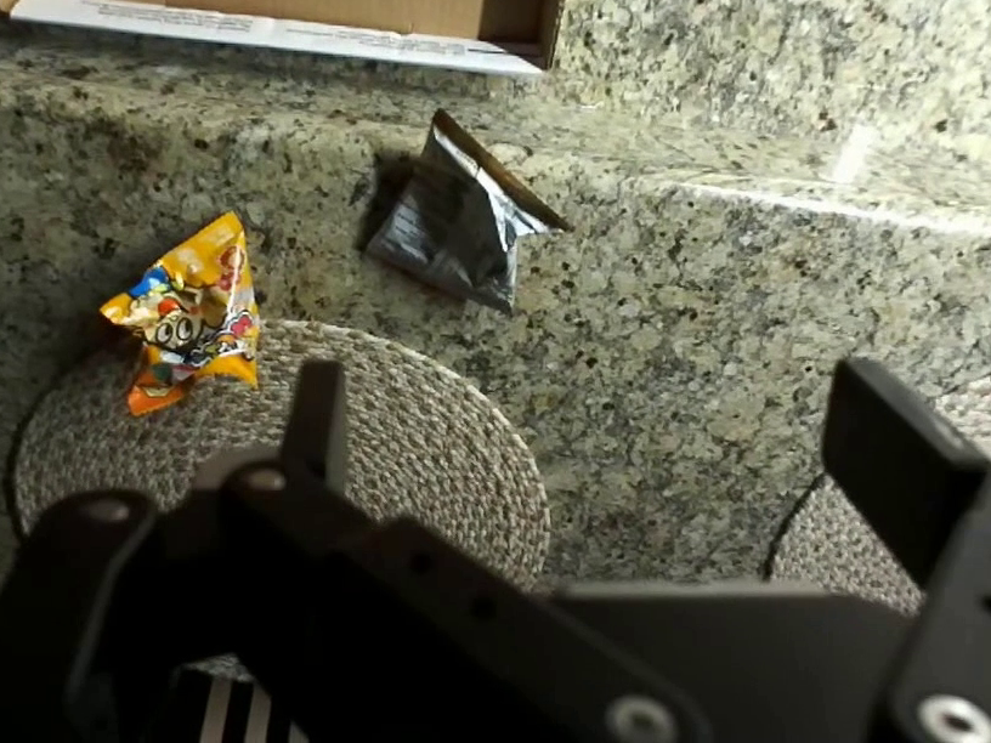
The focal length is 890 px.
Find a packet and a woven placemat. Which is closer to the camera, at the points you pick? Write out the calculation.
Packet: pixel (191, 310), depth ≈ 50.4 cm
Woven placemat: pixel (445, 468), depth ≈ 61.3 cm
Depths: 50.4 < 61.3
Closer to the camera: packet
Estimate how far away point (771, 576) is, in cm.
67.7
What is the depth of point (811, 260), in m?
0.520
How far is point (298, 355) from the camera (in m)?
0.554
